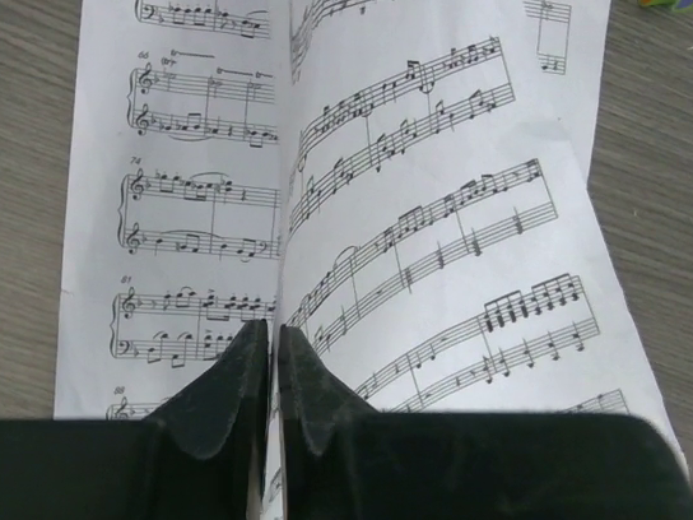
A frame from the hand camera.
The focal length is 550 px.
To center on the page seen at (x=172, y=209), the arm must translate left.
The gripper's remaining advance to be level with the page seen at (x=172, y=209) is 7.1 centimeters.
